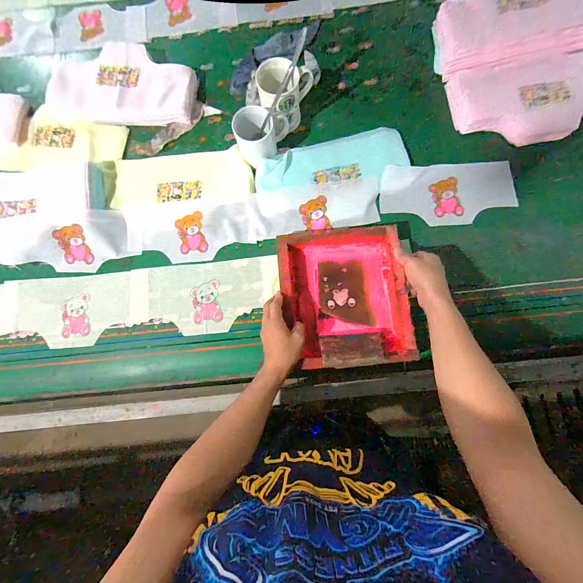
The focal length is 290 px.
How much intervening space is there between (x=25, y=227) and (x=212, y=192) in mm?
386

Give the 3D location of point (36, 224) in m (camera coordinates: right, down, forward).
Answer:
(-0.525, -0.137, 0.586)

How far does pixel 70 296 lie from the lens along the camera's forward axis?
0.61 meters

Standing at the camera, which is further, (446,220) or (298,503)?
(446,220)

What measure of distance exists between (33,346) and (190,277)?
34.8cm

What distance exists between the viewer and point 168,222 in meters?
0.62

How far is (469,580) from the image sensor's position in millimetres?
209

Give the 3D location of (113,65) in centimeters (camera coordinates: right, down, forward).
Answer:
(-41.3, -52.1, 65.9)

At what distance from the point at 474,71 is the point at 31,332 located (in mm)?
1089

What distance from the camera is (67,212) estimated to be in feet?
1.91

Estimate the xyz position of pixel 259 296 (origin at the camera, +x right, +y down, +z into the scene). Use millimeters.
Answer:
(-66, 11, 593)

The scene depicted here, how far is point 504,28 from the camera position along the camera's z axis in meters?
0.58

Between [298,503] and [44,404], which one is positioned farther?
[44,404]

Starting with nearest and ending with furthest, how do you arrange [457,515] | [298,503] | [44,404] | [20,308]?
1. [457,515]
2. [298,503]
3. [44,404]
4. [20,308]

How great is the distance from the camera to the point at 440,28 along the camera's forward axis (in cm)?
60.6

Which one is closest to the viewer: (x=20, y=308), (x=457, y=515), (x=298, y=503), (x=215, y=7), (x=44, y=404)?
(x=457, y=515)

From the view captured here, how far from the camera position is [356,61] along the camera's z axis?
67.4 centimetres

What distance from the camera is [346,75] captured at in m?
0.67

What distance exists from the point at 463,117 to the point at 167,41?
28.52 inches

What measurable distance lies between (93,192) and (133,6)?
0.53 meters

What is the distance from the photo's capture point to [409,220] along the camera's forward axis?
1.978 ft

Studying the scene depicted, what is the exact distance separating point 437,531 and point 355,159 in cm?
61.5
